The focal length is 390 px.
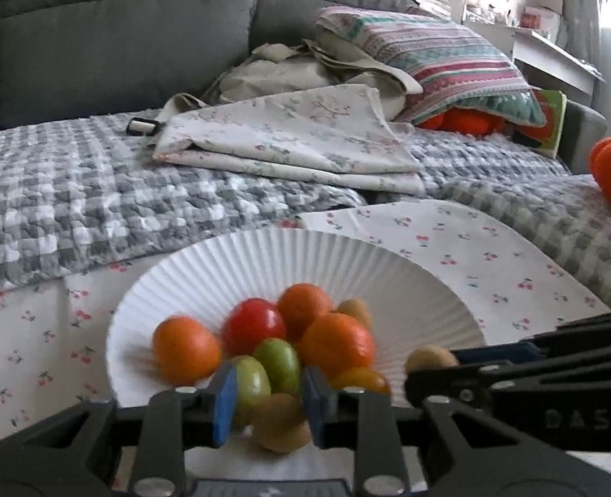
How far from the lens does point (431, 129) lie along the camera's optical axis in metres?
0.66

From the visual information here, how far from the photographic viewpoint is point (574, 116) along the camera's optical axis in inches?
25.84

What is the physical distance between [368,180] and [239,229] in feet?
0.53

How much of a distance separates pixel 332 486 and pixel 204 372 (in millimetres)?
135

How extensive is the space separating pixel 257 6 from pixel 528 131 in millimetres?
654

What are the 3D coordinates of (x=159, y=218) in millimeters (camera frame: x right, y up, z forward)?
(-124, 27, 316)

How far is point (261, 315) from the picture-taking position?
211mm

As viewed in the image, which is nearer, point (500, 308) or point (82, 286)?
point (82, 286)

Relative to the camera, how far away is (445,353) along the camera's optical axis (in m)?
0.17

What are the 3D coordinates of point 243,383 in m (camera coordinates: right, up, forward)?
(-0.026, -0.057, 0.158)

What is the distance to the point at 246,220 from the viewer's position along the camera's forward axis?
0.34m

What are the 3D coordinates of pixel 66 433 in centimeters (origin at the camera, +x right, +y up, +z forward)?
(-5.5, -4.2, 7.1)

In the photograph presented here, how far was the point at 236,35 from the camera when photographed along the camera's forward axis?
0.74 m

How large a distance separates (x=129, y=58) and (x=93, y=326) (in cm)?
63.1

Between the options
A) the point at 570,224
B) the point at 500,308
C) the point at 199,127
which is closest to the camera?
the point at 500,308

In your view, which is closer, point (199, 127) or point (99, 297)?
point (99, 297)

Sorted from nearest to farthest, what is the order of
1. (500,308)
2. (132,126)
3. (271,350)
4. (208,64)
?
(271,350)
(500,308)
(132,126)
(208,64)

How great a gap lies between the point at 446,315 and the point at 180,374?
0.16 metres

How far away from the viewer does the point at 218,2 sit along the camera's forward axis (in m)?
0.71

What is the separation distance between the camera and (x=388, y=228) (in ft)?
1.21

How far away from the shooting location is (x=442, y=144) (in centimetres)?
54.5

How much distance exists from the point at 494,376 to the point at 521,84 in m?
0.65

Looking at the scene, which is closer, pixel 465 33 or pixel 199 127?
pixel 199 127
